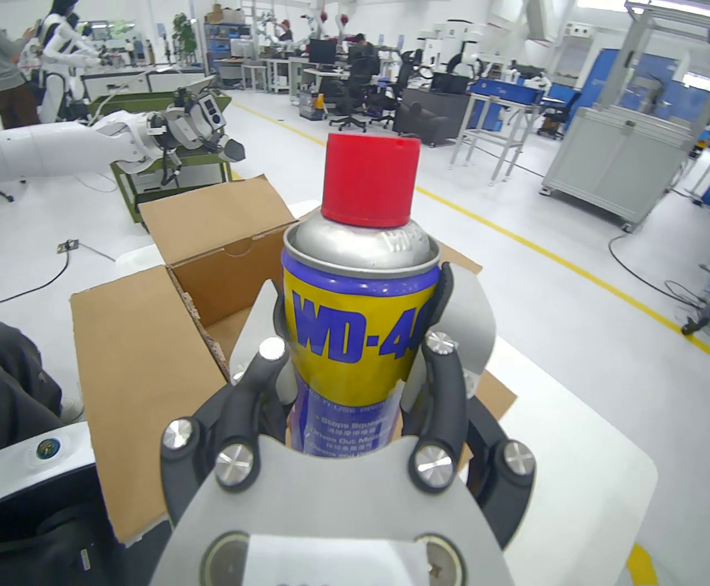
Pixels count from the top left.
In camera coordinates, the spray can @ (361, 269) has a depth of 8 cm.
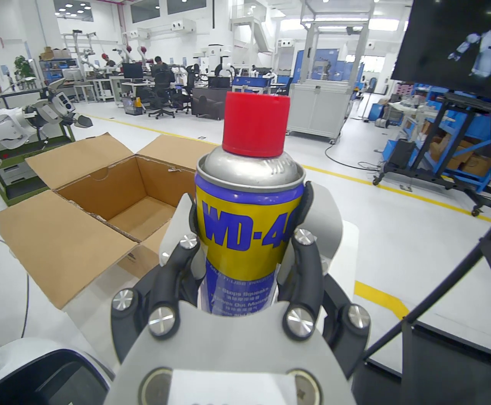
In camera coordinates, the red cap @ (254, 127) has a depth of 8 cm.
